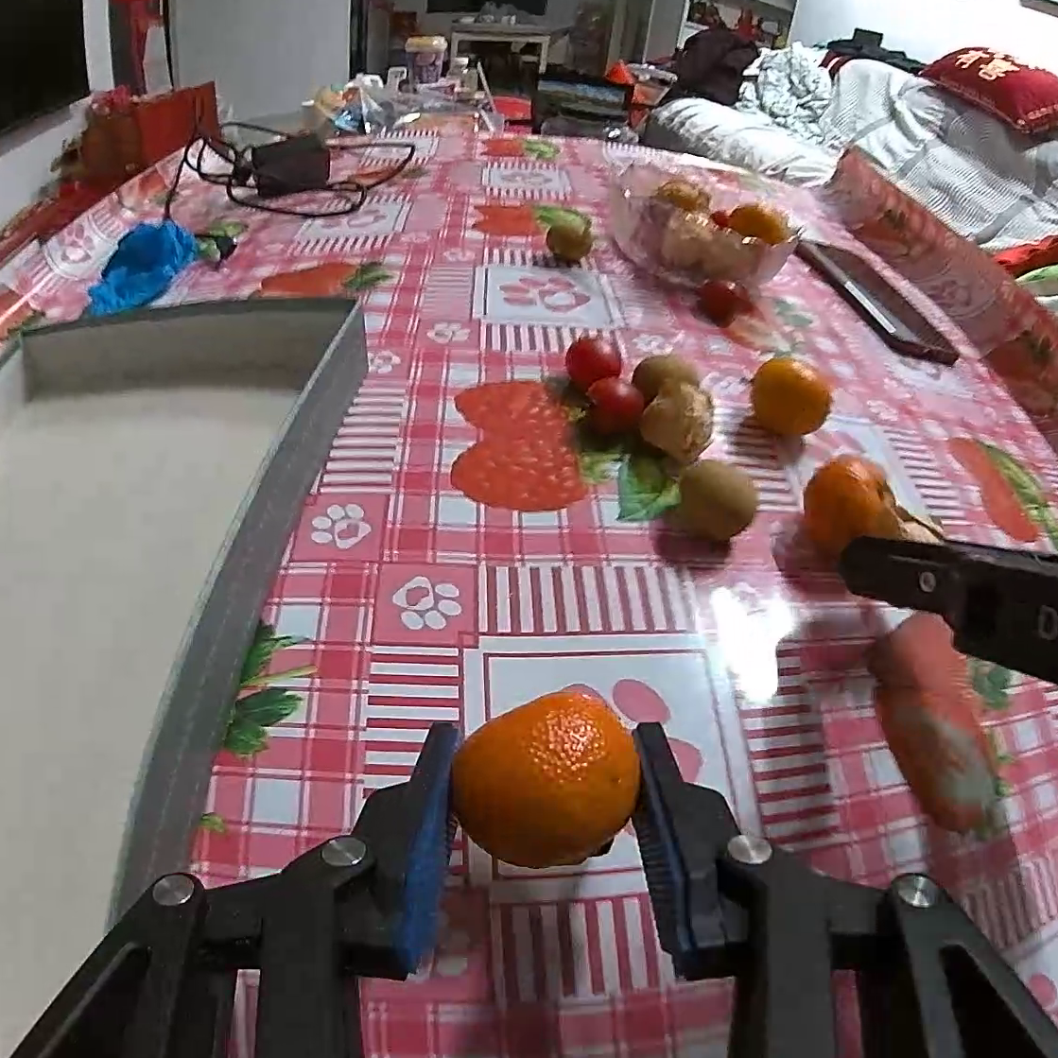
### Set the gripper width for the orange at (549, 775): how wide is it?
34 millimeters

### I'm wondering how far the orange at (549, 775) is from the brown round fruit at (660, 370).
168 millimeters

